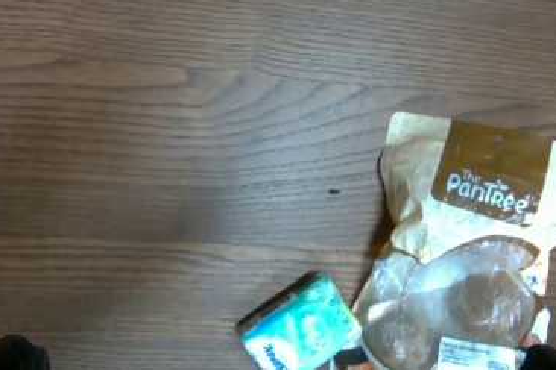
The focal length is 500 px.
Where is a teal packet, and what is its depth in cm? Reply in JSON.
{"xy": [303, 326], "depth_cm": 34.3}
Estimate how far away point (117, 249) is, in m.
0.346
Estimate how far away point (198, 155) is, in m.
0.352
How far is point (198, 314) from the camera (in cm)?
35.9
